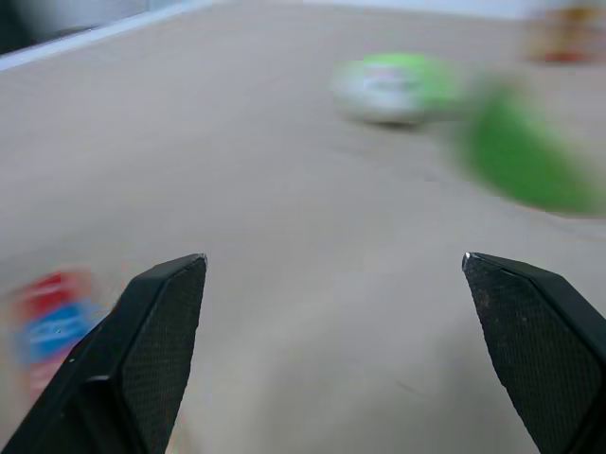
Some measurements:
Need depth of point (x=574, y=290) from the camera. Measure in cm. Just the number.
7.2

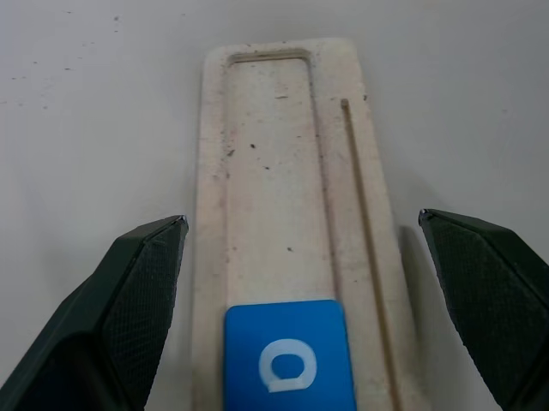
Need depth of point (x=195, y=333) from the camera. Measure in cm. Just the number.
9.1

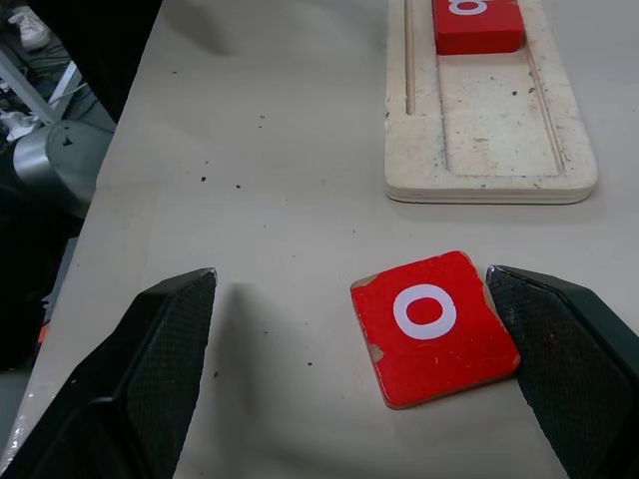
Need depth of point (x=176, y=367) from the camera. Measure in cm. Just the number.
7.3

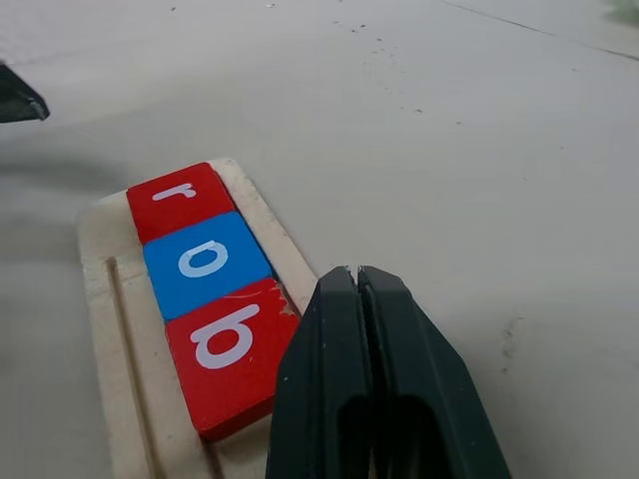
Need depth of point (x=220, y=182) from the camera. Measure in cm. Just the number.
14.1

